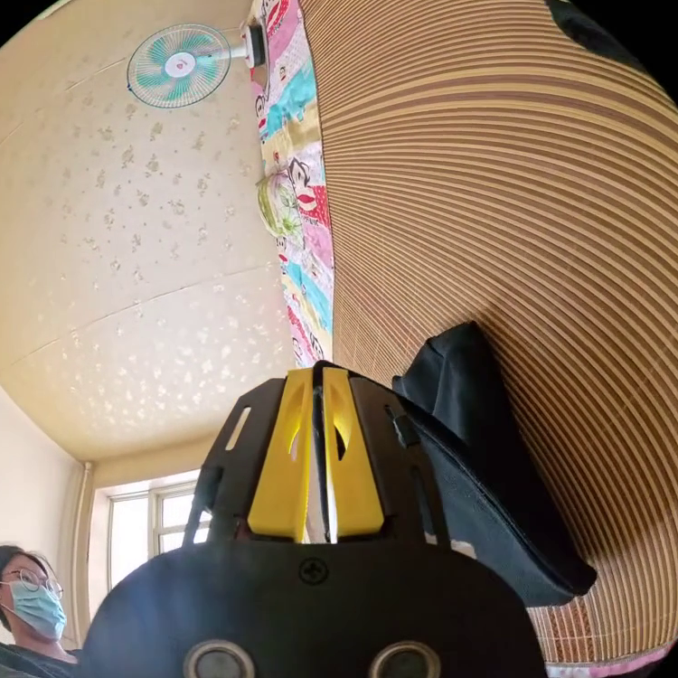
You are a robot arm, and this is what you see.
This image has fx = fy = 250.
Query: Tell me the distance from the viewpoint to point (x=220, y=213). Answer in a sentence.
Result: The distance from the camera to point (x=220, y=213) is 131.5 cm.
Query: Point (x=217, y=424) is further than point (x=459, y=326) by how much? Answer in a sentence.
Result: The front-to-back separation from point (x=459, y=326) back to point (x=217, y=424) is 190.4 cm.
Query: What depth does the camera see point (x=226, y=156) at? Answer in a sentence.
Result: Looking through the camera, point (x=226, y=156) is about 115.0 cm away.
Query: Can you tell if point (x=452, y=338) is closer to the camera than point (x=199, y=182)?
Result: Yes
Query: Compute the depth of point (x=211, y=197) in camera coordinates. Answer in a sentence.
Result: From the viewpoint of this photo, point (x=211, y=197) is 124.3 cm away.
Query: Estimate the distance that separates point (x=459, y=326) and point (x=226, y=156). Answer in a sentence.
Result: The Euclidean distance from point (x=459, y=326) to point (x=226, y=156) measures 150.8 cm.
